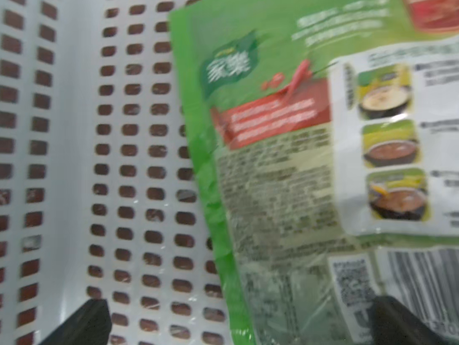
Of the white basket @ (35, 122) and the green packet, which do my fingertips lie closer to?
green packet
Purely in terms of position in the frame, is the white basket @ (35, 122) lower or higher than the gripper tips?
higher
